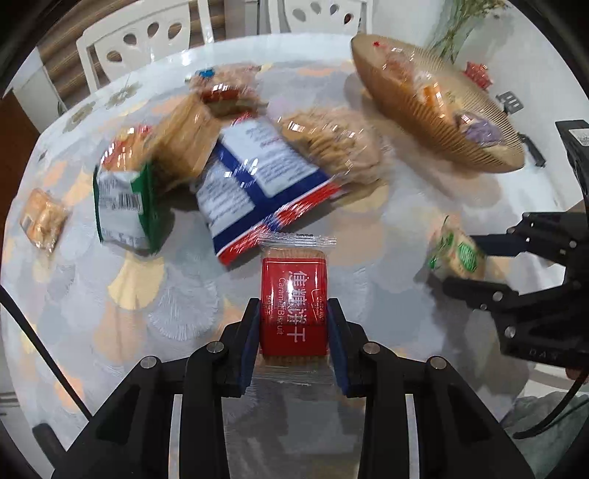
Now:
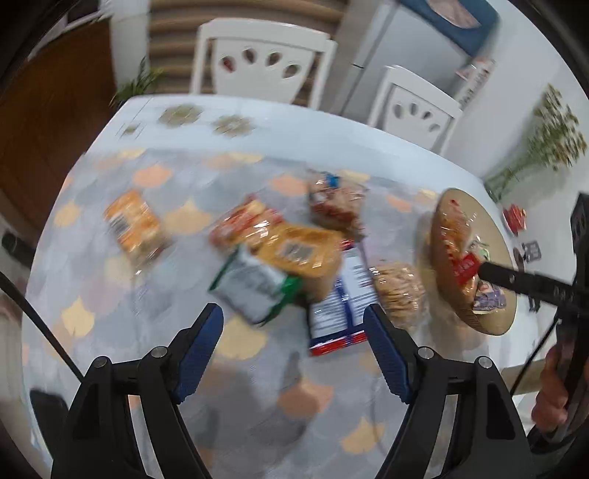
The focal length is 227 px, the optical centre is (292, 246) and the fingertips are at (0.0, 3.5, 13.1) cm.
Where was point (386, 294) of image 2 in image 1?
[308, 144]
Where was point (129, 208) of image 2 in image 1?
[31, 207]
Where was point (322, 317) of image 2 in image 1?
[213, 203]
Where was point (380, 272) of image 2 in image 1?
[286, 119]
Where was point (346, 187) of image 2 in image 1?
[223, 70]
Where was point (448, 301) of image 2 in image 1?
[429, 146]
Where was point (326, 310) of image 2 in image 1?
[215, 191]
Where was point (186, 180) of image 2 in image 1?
[78, 158]
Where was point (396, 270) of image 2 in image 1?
[312, 111]
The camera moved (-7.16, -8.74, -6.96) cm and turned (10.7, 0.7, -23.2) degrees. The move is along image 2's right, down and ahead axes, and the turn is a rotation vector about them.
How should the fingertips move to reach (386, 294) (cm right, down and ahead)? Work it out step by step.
In image 1: (308, 144)
Lens distortion: too large to triangulate
Estimated depth: about 23.2 cm
Right of the camera: about 10.5 cm
Down from the camera: about 5.3 cm
From the fingertips = (right, down, depth) - fingertips = (10.5, 5.3, 23.2) - (0.0, 3.5, 13.1) = (10.5, 1.8, 10.1) cm
Is that point where the fingertips would close? no
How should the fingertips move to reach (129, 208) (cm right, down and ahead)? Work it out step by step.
In image 1: (31, 207)
Lens distortion: too large to triangulate
Estimated depth: about 19.3 cm
Right of the camera: about -17.3 cm
Down from the camera: about -4.1 cm
From the fingertips = (right, down, depth) - fingertips = (-17.3, -4.1, 19.3) - (0.0, 3.5, 13.1) = (-17.3, -7.6, 6.2) cm
Is that point where the fingertips would close? no
